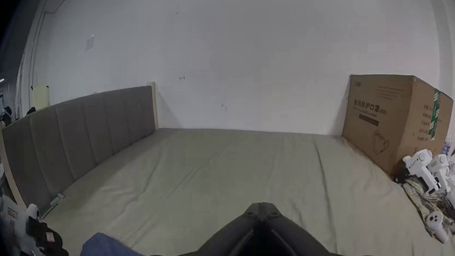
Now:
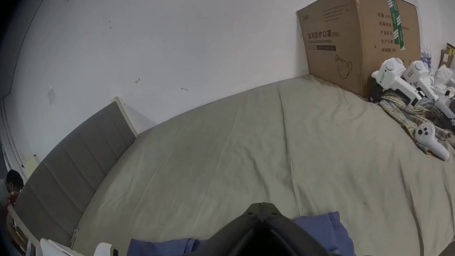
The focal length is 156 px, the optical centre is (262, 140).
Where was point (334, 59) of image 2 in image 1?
[373, 133]
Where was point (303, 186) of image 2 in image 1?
[343, 248]
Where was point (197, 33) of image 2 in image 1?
[258, 60]
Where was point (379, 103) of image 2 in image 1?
[402, 185]
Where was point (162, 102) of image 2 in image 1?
[197, 109]
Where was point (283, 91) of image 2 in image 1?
[320, 148]
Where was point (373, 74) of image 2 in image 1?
[405, 158]
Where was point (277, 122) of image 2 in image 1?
[317, 180]
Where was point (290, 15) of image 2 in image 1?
[344, 76]
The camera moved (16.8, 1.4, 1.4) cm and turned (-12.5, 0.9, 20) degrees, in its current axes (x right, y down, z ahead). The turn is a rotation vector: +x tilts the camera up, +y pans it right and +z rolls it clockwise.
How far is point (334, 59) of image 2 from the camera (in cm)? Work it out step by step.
In image 1: (373, 133)
Lens distortion: too large to triangulate
Depth by eye: about 71.0 cm
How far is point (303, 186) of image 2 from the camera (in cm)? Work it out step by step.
In image 1: (343, 248)
Lens distortion: too large to triangulate
Depth by eye: about 30.9 cm
